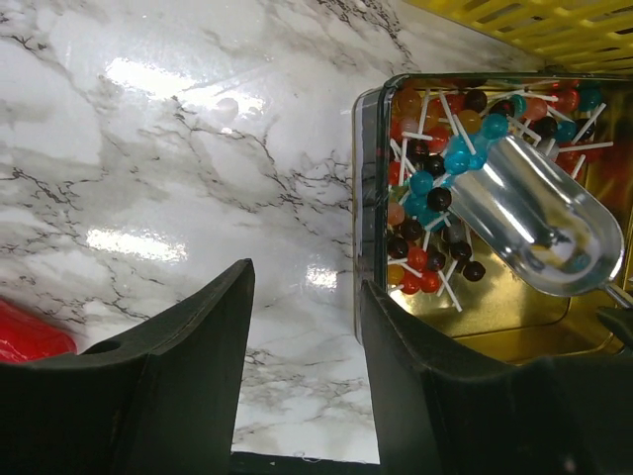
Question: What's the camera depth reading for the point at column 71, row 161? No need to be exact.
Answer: Approx. 0.21 meters

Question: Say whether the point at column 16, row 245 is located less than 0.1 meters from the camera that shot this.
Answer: No

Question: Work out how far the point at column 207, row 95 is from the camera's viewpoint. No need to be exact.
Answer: Approx. 0.21 meters

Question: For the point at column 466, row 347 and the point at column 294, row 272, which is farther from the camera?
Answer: The point at column 294, row 272

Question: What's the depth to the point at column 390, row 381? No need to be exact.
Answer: Approx. 0.09 meters

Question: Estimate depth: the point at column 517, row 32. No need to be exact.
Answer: Approx. 0.21 meters

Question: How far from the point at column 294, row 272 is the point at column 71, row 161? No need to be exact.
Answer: Approx. 0.14 meters

